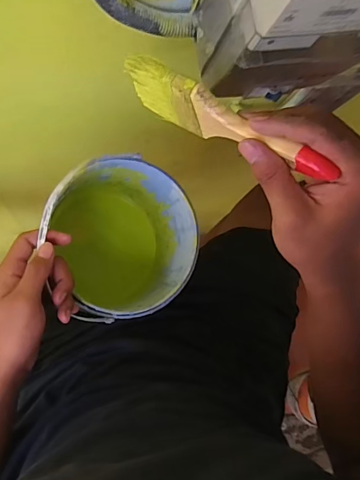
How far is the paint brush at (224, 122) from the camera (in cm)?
30.3
